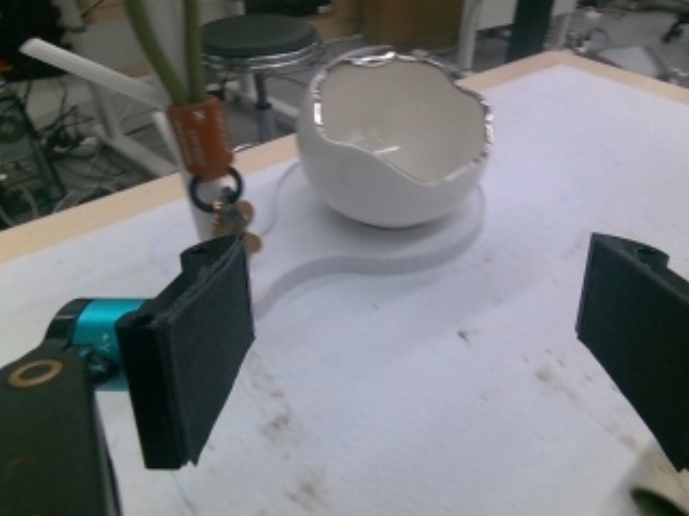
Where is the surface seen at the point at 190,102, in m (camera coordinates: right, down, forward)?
(-0.068, -0.070, 0.213)

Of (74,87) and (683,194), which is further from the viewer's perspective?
(74,87)

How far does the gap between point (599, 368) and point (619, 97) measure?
1.495 feet

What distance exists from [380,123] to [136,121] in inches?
73.77

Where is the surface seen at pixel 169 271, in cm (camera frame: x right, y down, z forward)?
(-12.1, 1.0, 33.2)

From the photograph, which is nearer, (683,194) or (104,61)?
(683,194)

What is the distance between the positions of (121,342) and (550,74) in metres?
0.702

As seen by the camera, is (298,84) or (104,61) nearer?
(104,61)

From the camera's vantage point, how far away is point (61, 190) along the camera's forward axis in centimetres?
151.0

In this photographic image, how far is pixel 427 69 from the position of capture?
0.344 metres

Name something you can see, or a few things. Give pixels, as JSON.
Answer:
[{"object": "black ring", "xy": [237, 183]}]

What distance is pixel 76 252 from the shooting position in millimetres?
349

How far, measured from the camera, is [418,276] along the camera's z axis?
0.324 m

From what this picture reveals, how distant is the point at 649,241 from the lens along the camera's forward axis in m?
0.352

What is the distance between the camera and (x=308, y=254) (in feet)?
1.060

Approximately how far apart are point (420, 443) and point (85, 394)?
199 millimetres

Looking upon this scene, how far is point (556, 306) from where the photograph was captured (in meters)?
0.300

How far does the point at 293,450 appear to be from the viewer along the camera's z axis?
232 millimetres
